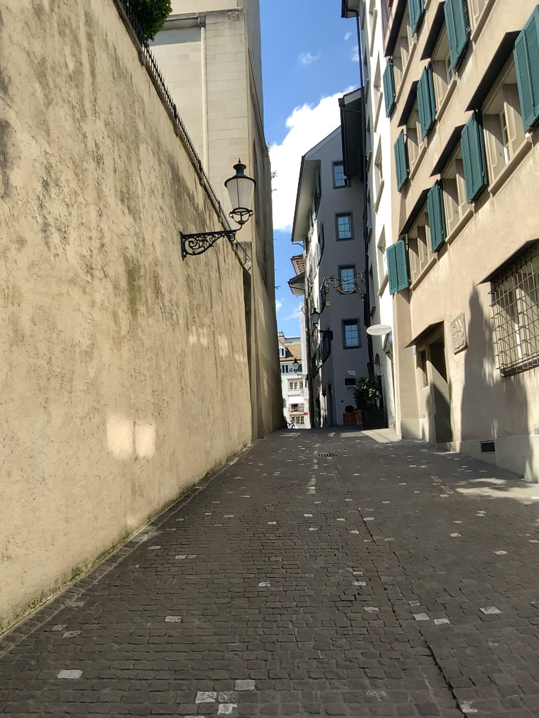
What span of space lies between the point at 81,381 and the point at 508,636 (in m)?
3.53

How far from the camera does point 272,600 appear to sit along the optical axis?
4.07m

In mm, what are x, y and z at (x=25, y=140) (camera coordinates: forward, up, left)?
(4242, 1534, 1735)

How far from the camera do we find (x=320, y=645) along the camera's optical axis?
11.1 ft

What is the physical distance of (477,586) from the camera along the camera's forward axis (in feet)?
13.7

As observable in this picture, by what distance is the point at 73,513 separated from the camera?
453 centimetres

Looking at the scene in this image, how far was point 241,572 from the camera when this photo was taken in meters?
4.65

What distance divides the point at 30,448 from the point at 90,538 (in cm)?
116

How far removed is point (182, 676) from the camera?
302 centimetres

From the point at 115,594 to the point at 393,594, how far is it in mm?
1930

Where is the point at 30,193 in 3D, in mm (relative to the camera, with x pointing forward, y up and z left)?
(4281, 1167, 1711)

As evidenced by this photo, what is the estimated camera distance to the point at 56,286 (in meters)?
4.59

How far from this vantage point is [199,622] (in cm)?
370

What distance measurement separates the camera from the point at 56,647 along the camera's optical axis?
3.37 meters

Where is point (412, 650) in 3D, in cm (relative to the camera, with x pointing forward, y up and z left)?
(328, -161, -78)
